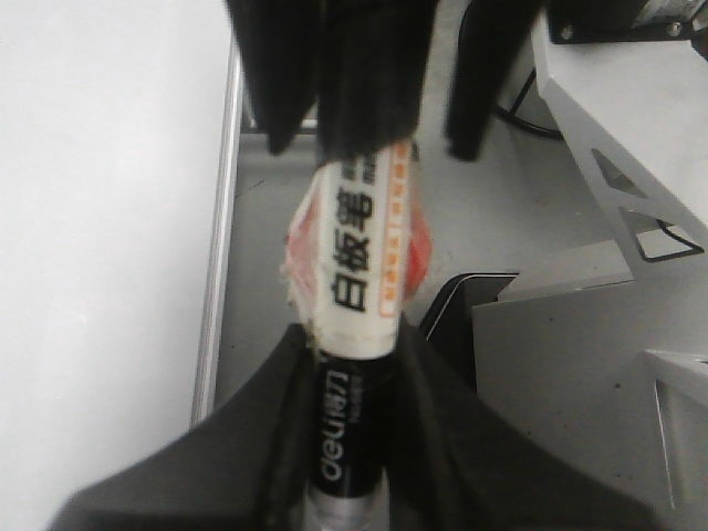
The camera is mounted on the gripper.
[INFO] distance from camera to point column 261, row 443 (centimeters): 7.3
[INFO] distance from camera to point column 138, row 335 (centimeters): 34.8
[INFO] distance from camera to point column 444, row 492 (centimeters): 6.6
